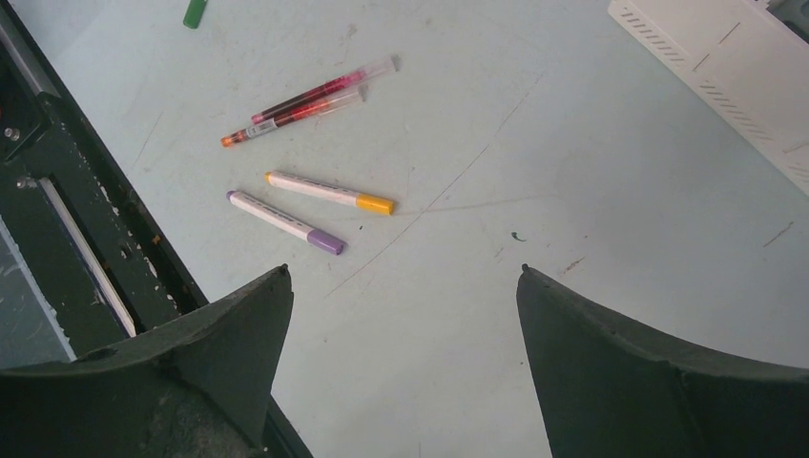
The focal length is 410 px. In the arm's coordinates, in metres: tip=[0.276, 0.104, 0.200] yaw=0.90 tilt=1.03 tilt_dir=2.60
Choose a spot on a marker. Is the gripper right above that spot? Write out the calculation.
Marker: at (327, 242)
Going straight down, the gripper lands at: (456, 277)
Gap right in the picture ≈ -0.109 m
Gap up in the picture ≈ 0.030 m
Picture right, in the arm's axes = (cos(yaw), sin(yaw)) = (cos(0.90), sin(0.90)) = (0.622, 0.783)
Picture up, in the arm's axes = (-sin(yaw), cos(yaw)) = (-0.783, 0.622)
Move = gap right × picture right + gap up × picture up = -0.109 × (0.622, 0.783) + 0.030 × (-0.783, 0.622) = (-0.091, -0.067) m
Goal = tip + move = (0.276, 0.104) + (-0.091, -0.067) = (0.185, 0.037) m
Distance to move = √((-0.091)² + (-0.067)²) = 0.113 m
Lined up (within 0.02 m)? 0.113 ≥ 0.02, so no
